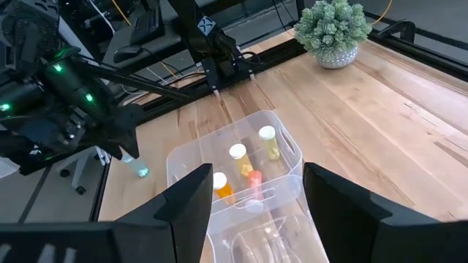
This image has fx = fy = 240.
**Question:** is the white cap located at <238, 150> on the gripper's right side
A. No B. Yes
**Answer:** A

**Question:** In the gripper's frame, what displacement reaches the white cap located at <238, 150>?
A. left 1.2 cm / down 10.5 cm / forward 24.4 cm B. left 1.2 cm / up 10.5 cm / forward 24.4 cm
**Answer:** A

